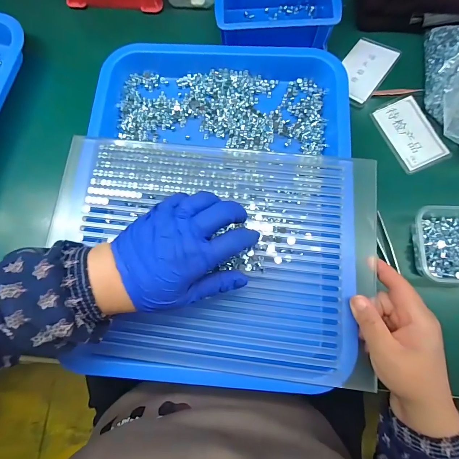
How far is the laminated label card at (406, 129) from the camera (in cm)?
35.8
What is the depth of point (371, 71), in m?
0.381
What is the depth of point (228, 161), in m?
0.305
